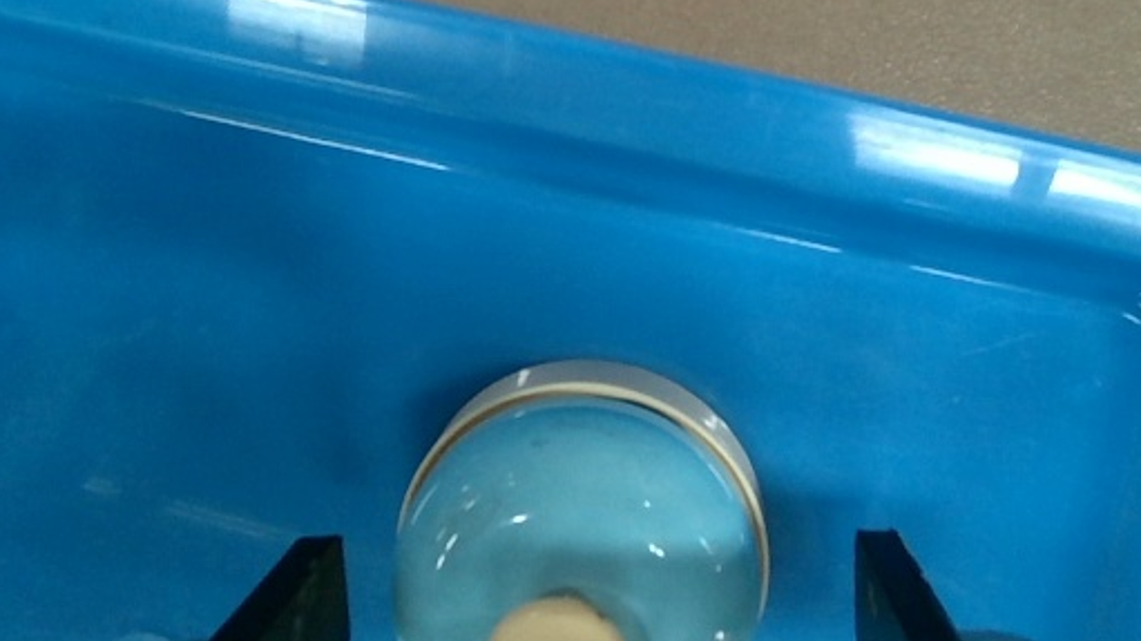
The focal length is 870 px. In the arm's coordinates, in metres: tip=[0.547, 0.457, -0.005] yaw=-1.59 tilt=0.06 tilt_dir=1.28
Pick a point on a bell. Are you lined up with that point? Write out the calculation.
Bell: at (581, 559)
Where the gripper would land: (600, 547)
Gap right in the picture ≈ 0.002 m
Gap up in the picture ≈ 0.017 m
Picture right, in the arm's axes = (cos(yaw), sin(yaw)) = (cos(-1.59), sin(-1.59)) = (-0.019, -1.000)
Picture up, in the arm's axes = (-sin(yaw), cos(yaw)) = (1.000, -0.019)
Move = gap right * picture right + gap up * picture up = 0.002 * (-0.019, -1.000) + 0.017 * (1.000, -0.019) = (0.017, -0.002) m
New position = tip + move = (0.547, 0.457) + (0.017, -0.002) = (0.564, 0.455) m
Length of the move = sqrt(0.017^2 + (-0.002)^2) = 0.017 m
Lined up (within 0.02 m)? 0.017 < 0.02, so yes
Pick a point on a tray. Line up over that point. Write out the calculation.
Tray: at (608, 141)
Where the gripper would land: (600, 547)
Gap right in the picture ≈ 0.007 m
Gap up in the picture ≈ 0.076 m
Picture right, in the arm's axes = (cos(yaw), sin(yaw)) = (cos(-1.59), sin(-1.59)) = (-0.019, -1.000)
Picture up, in the arm's axes = (-sin(yaw), cos(yaw)) = (1.000, -0.019)
Move = gap right * picture right + gap up * picture up = 0.007 * (-0.019, -1.000) + 0.076 * (1.000, -0.019) = (0.076, -0.008) m
New position = tip + move = (0.547, 0.457) + (0.076, -0.008) = (0.623, 0.449) m
Length of the move = sqrt(0.076^2 + (-0.008)^2) = 0.076 m
Lined up before moving (within 0.02 m)? 0.076 >= 0.02, so no
